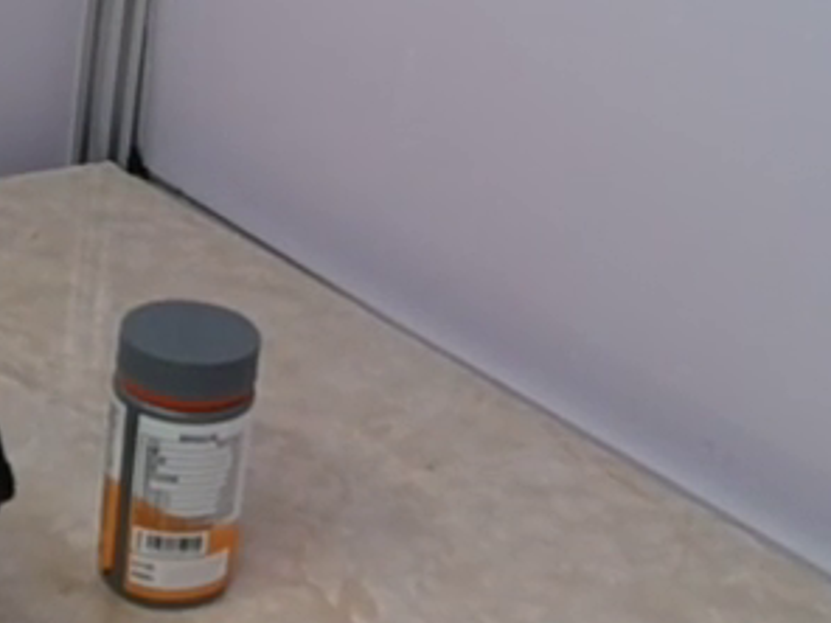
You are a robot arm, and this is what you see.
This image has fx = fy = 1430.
Would a ruler show the grey cap as wider than 100 mm? (Y/N) N
Give the depth of the grey cap relative to the camera. about 500 mm
